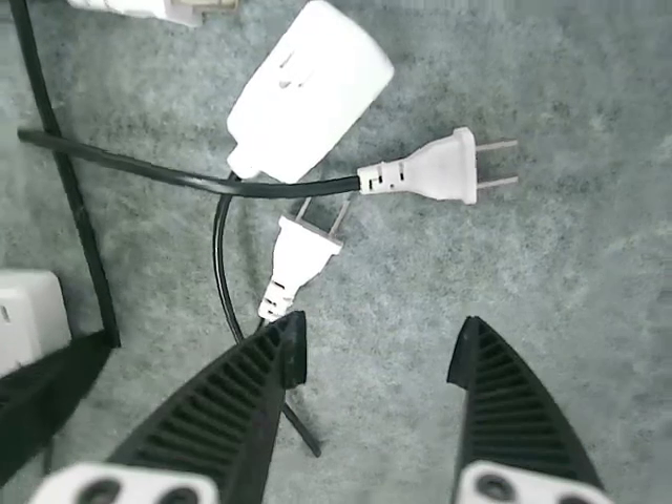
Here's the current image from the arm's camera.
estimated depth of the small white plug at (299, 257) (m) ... 0.169
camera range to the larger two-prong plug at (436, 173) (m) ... 0.158
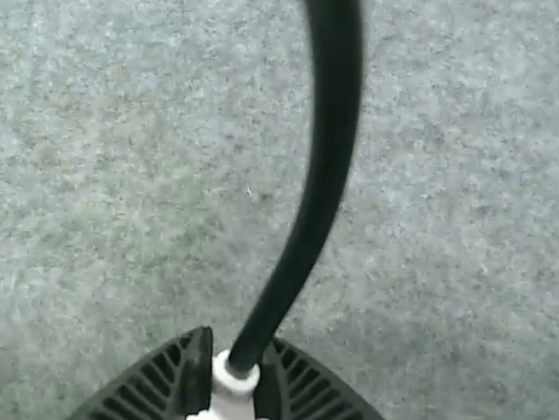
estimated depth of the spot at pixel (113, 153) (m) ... 0.226
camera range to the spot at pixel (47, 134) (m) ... 0.233
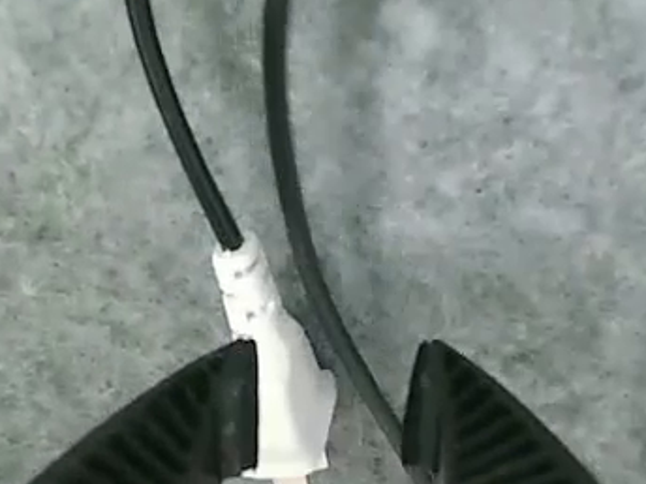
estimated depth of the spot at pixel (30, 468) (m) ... 0.175
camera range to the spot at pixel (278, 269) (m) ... 0.147
